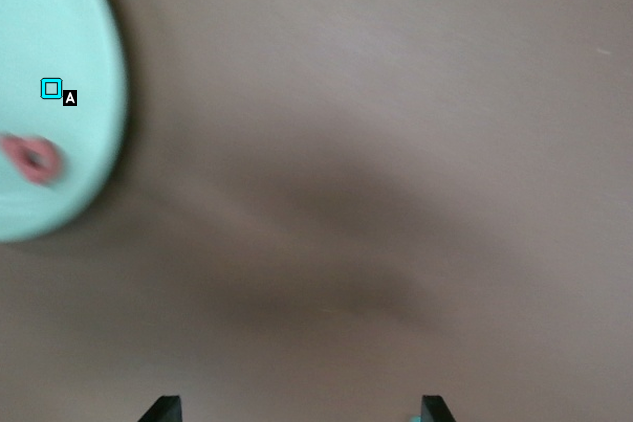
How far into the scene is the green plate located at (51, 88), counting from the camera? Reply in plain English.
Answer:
As far as I can tell, the green plate located at (51, 88) is 22.6 centimetres from the camera.
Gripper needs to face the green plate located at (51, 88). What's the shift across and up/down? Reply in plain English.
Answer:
To aim the arm at the green plate located at (51, 88), jog it 14.5 centimetres left and 14.7 centimetres up.
